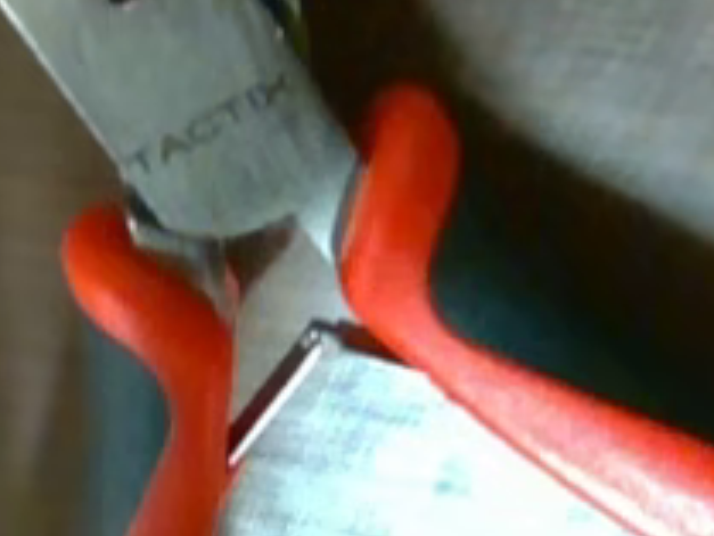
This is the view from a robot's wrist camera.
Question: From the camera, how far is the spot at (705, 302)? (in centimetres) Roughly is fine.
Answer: I'd estimate 8 centimetres.

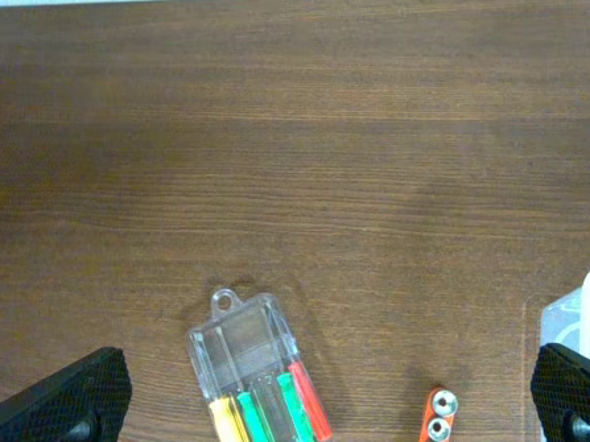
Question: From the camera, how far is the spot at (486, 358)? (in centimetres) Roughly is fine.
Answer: I'd estimate 29 centimetres.

